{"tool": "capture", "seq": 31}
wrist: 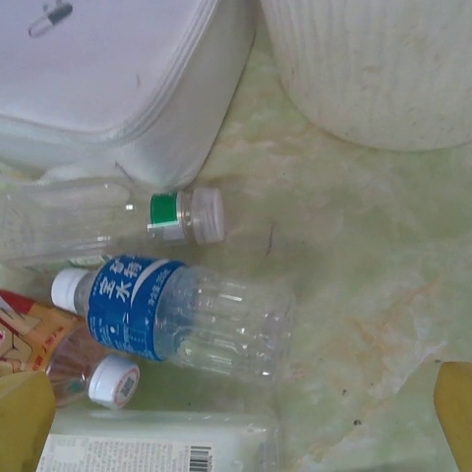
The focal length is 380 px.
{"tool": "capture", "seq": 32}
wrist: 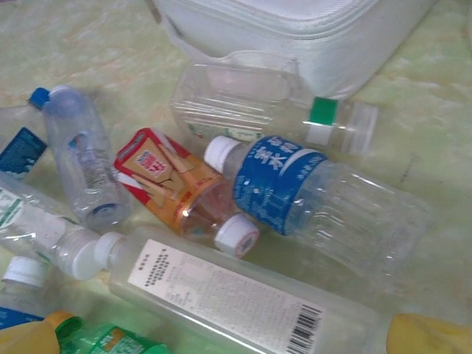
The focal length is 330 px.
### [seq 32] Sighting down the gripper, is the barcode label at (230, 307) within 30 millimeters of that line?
No

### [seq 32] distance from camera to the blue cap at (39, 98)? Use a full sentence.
The z-distance from the camera to the blue cap at (39, 98) is 376 millimeters.

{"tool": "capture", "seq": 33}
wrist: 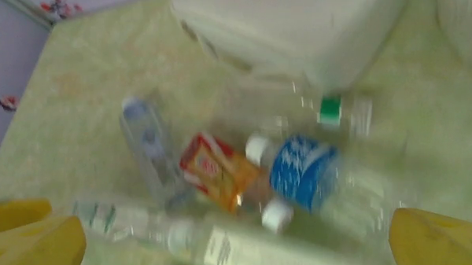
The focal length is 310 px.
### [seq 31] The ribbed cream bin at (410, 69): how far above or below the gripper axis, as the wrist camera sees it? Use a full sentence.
The up/down offset of the ribbed cream bin at (410, 69) from the tool axis, in the end effector's frame, is 68 millimeters up.

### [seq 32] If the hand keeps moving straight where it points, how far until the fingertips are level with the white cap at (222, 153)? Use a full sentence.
Along the gripper's pointing direction, the white cap at (222, 153) lies ahead of the fingertips by 184 millimeters.

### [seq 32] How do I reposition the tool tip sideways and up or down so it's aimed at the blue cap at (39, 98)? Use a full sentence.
The alignment correction needed for the blue cap at (39, 98) in the tool frame is 203 millimeters to the left and 25 millimeters up.

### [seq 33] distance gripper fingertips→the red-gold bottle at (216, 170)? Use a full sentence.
From the end effector fingertips to the red-gold bottle at (216, 170) it is 228 millimeters.

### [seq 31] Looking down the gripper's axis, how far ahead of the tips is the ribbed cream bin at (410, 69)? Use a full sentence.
Looking down the gripper's axis, the fingertips are behind the ribbed cream bin at (410, 69) by 157 millimeters.

